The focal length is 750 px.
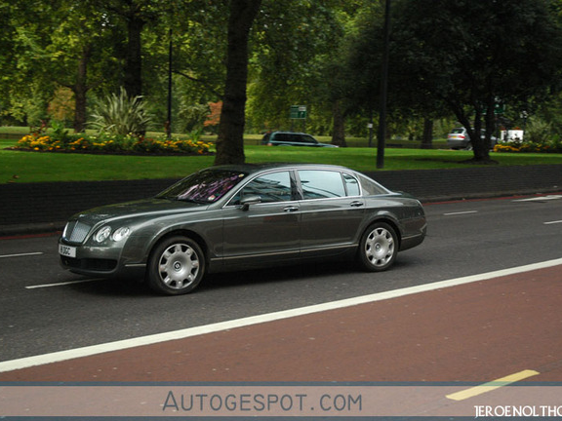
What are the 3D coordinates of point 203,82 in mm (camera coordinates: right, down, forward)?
(-4857, -8033, 46788)

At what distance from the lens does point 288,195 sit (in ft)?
30.7

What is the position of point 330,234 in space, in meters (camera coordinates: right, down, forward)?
(0.63, 0.31, 9.59)

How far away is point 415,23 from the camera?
28.0 metres

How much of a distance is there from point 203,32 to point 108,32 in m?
19.0

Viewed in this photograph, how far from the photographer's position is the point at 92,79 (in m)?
52.0

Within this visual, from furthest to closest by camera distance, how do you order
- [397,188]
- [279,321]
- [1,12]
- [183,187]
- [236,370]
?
[1,12], [397,188], [183,187], [279,321], [236,370]

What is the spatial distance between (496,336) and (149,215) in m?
3.89

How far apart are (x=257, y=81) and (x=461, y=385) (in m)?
61.3

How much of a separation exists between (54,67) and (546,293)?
43.0m

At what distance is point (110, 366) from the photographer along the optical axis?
5.70m

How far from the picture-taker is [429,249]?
12.2 metres

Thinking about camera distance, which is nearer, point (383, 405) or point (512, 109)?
point (383, 405)

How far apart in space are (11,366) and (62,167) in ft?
51.4

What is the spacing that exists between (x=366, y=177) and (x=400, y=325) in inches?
143

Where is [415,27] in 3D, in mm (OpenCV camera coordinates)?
(5002, -6821, 27853)

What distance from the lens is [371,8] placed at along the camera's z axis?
3039 cm

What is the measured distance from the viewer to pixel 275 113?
62.3 m

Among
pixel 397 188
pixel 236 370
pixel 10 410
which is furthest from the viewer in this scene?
pixel 397 188

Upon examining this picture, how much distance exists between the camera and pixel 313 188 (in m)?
9.64

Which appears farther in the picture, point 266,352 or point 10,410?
point 266,352

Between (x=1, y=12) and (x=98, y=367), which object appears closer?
(x=98, y=367)

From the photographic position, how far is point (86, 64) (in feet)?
164
